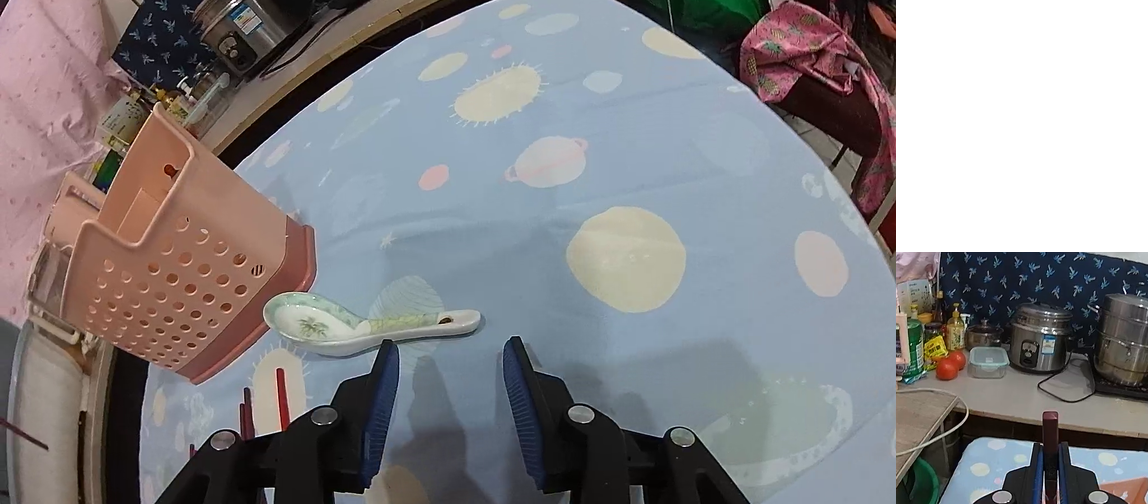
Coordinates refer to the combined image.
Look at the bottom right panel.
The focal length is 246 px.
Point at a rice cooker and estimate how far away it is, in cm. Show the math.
Location: (1040, 344)
Opposite edges: (1038, 372), (1041, 304)
Size in the image = √((1041 − 1038)² + (372 − 304)²) = 68 px
True size ≈ 26.8 cm
Distance = focal length × true size / size in the image = 246 × 26.8 / 68 = 97.0 cm
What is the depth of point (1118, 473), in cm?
58.6
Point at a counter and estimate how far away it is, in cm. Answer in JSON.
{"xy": [1010, 398], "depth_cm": 79.8}
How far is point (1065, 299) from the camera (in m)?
1.127
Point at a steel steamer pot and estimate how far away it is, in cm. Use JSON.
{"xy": [1132, 344], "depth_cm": 81.6}
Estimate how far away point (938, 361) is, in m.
0.830
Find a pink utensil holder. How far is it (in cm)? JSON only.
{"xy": [1126, 492], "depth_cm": 38.7}
